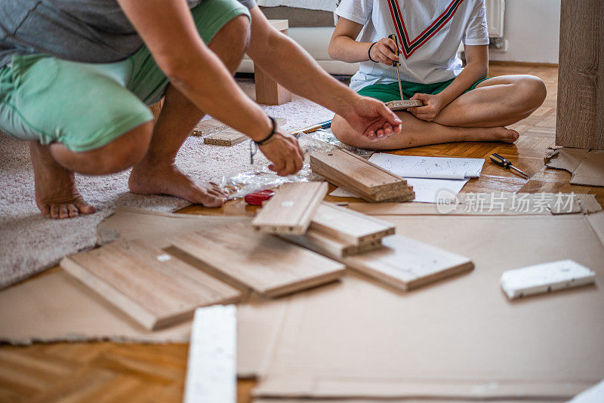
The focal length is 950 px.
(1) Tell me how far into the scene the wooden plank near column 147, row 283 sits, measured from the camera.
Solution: 1.88 metres
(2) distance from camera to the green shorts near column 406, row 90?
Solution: 2.80 metres
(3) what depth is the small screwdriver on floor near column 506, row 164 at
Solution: 2.49 metres
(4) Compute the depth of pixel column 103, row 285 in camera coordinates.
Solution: 1.88 metres
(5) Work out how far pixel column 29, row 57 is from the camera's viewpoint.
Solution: 2.07 metres
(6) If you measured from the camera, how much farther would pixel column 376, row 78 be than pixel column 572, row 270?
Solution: 0.96 metres
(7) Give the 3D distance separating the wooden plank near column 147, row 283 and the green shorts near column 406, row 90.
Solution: 1.21 metres
